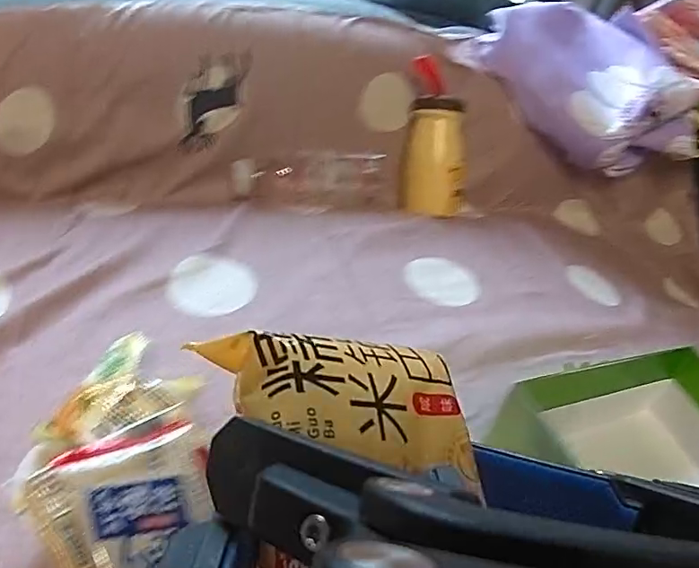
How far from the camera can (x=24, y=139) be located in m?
0.475

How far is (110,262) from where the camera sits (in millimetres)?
408

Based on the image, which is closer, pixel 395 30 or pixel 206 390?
pixel 206 390

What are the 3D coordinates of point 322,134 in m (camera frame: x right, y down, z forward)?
(-0.029, -0.164, 0.588)

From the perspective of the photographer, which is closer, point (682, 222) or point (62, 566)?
point (62, 566)

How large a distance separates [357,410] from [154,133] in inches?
19.47

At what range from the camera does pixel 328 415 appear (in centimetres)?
11.1

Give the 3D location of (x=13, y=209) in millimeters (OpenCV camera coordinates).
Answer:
(-315, -78, 450)

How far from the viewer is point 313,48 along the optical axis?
0.567 meters

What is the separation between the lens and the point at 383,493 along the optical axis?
0.058 m

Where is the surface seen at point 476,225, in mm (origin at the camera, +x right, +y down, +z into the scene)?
(142, -67, 607)

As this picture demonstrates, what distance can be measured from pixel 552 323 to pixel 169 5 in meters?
0.503

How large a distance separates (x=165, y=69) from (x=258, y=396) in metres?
0.501

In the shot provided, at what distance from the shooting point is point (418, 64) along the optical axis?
587 millimetres

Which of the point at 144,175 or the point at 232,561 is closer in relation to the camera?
the point at 232,561

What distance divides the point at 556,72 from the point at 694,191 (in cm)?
37.3

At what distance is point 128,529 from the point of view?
8.43 inches

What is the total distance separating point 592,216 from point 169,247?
0.574 m

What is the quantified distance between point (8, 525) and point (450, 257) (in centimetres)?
43.6

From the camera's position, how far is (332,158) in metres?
0.585

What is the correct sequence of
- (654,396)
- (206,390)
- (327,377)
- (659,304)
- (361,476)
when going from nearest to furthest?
(361,476) < (327,377) < (206,390) < (654,396) < (659,304)

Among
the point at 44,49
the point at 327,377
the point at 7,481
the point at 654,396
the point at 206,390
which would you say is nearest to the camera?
the point at 327,377

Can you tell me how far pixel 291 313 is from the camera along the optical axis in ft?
1.340
